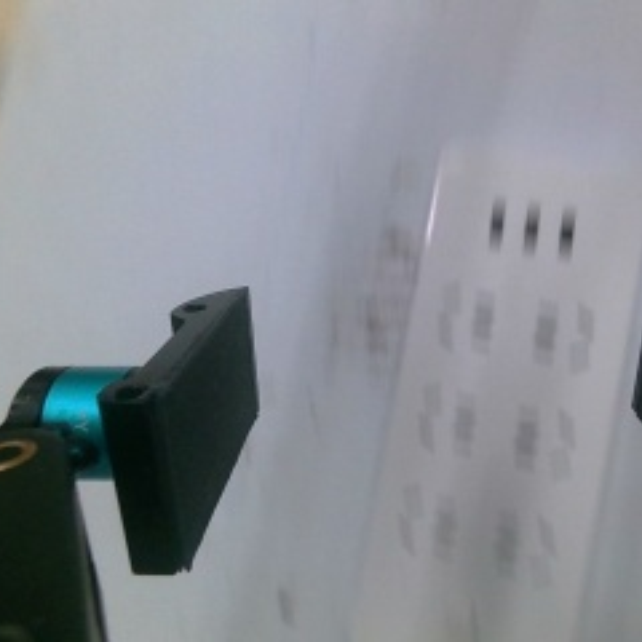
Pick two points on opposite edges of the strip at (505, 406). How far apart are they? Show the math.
Actual size ≈ 8.8 cm
Edge pixels: (395, 386), (609, 425)
Apparent size = √((609 − 395)² + (425 − 386)²) = 218 px
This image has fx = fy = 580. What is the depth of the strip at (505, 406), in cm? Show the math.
Distance = focal length × actual size / apparent size = 580 × 8.8 / 218 = 23.4 cm
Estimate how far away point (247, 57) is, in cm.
33.2
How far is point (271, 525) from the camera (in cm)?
28.4
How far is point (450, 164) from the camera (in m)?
0.29
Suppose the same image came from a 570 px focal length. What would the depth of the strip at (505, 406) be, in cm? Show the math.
Distance = focal length × actual size / apparent size = 570 × 8.8 / 218 = 23.0 cm
